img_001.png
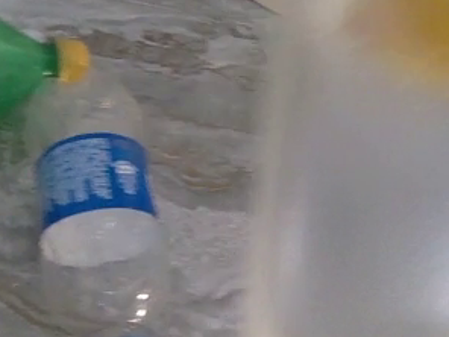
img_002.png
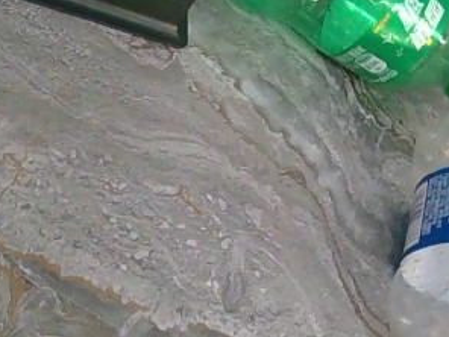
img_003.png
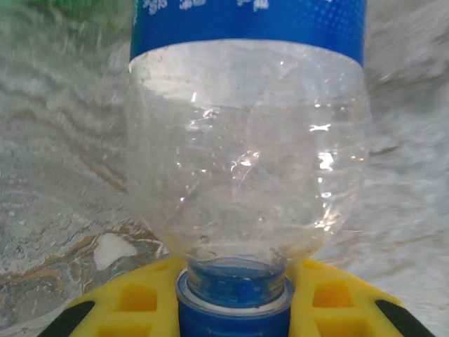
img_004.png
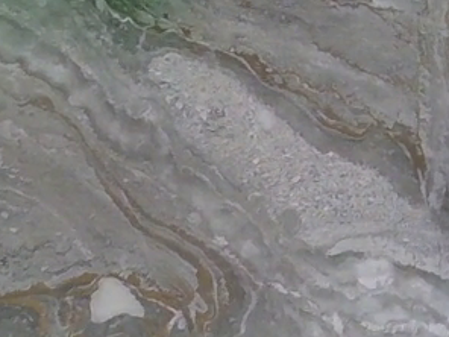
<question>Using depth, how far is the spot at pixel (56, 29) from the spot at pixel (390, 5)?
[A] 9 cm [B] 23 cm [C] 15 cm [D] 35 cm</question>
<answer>[B] 23 cm</answer>
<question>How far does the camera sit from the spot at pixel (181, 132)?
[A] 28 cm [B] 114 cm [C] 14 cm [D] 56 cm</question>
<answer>[A] 28 cm</answer>
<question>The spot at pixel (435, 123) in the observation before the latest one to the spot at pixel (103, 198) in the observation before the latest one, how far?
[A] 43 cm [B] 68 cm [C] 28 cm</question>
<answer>[C] 28 cm</answer>
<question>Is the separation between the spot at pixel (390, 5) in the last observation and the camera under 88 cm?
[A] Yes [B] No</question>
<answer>[A] Yes</answer>
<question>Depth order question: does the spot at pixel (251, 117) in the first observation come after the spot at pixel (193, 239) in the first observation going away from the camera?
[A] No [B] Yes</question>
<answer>[B] Yes</answer>
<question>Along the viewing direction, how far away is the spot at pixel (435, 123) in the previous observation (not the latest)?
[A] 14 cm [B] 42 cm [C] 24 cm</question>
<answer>[C] 24 cm</answer>
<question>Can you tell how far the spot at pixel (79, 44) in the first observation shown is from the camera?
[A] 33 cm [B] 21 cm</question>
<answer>[A] 33 cm</answer>
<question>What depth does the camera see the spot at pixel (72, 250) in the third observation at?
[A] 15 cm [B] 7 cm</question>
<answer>[A] 15 cm</answer>
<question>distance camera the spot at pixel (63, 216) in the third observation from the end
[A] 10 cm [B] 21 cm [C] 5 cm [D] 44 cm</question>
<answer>[B] 21 cm</answer>
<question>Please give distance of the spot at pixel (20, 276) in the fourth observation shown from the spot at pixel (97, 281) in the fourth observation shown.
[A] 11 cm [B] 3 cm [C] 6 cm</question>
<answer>[B] 3 cm</answer>
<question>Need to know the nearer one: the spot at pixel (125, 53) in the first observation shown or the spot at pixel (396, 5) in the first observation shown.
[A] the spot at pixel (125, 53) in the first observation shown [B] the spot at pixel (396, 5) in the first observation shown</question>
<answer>[B] the spot at pixel (396, 5) in the first observation shown</answer>
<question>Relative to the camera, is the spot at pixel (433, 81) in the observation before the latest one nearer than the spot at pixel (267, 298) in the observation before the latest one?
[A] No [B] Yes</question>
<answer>[A] No</answer>
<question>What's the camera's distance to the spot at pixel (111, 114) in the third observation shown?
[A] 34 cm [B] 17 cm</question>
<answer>[B] 17 cm</answer>
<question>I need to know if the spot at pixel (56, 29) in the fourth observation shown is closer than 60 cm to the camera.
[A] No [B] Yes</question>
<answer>[B] Yes</answer>
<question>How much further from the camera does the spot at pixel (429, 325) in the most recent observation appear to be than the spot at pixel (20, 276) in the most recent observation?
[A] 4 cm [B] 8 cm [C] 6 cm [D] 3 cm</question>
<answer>[B] 8 cm</answer>
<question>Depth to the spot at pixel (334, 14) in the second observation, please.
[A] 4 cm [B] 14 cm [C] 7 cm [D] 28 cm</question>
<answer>[D] 28 cm</answer>
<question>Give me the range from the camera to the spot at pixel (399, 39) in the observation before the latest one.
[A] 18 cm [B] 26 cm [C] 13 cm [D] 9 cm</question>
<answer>[B] 26 cm</answer>
